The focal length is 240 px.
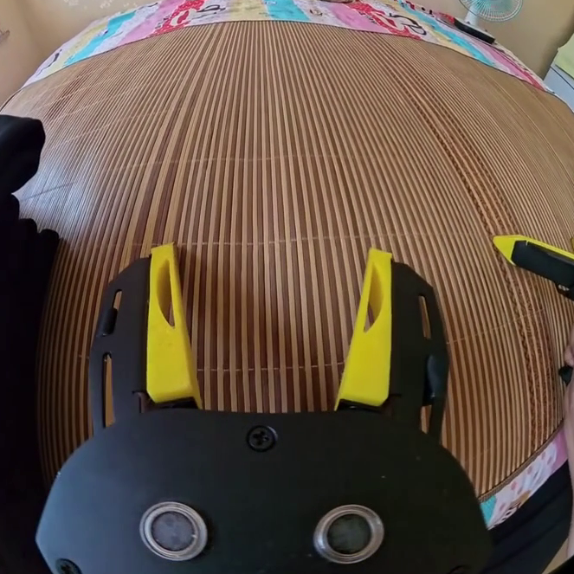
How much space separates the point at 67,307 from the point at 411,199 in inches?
11.42

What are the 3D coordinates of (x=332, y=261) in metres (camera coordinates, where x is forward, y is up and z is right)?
(0.162, 0.017, 0.030)

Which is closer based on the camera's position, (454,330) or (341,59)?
(454,330)

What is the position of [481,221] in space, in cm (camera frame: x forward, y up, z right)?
(18.4, 5.4, 18.7)

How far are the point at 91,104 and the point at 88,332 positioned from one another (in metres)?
0.346

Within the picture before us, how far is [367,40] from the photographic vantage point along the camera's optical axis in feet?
1.060

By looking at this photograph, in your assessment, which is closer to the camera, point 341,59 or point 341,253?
point 341,253

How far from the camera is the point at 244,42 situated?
0.280 m

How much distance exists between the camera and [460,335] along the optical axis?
152mm

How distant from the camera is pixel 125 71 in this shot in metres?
0.248

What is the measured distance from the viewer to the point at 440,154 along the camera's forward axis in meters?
0.208

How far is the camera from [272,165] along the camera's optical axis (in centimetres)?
18.5

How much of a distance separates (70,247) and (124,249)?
0.060 m

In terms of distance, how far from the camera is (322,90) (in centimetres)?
23.0

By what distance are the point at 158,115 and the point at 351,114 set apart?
8.56 inches

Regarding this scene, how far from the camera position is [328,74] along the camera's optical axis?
0.810 feet

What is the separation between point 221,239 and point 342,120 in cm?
18.0

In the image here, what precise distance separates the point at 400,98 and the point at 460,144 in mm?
101

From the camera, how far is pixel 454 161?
20.7 cm

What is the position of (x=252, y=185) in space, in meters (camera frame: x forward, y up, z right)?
(0.177, 0.078, -0.027)
